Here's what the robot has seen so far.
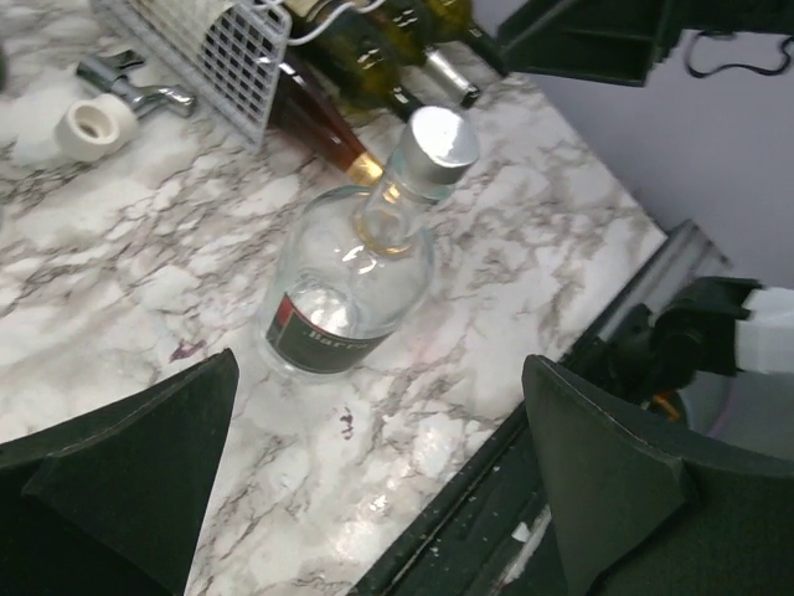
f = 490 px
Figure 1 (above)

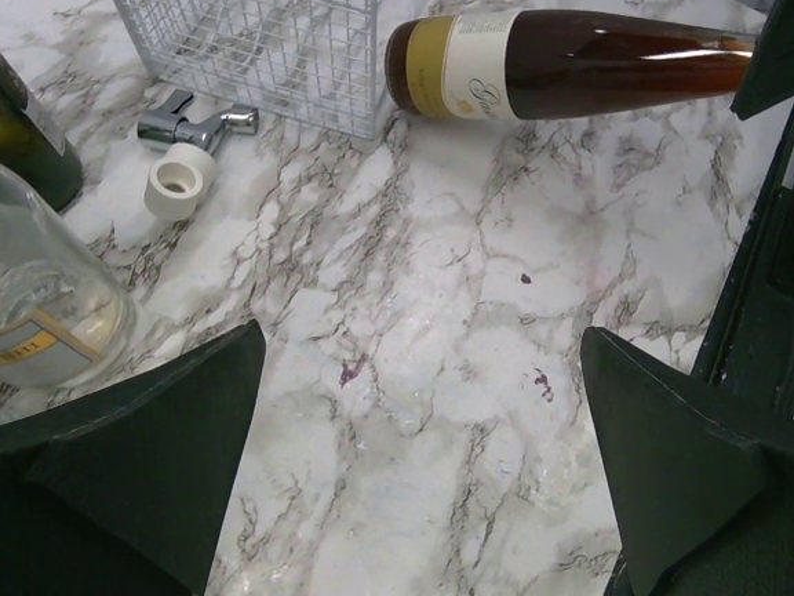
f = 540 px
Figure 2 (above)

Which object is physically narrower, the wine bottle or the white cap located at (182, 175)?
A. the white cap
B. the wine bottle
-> A.
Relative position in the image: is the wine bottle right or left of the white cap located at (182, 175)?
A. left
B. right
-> B.
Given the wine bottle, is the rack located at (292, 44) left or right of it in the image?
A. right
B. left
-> B.
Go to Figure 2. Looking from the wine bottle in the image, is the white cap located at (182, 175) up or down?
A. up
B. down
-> B.
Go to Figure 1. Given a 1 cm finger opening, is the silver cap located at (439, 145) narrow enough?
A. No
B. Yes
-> A.
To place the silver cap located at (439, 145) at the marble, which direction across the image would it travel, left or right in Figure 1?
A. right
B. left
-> B.
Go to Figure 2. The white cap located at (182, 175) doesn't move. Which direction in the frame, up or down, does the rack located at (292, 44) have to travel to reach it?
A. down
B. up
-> A.
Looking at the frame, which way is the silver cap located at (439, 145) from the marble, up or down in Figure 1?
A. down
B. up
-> B.
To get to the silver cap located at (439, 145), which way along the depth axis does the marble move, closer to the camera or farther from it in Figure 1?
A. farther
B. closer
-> B.
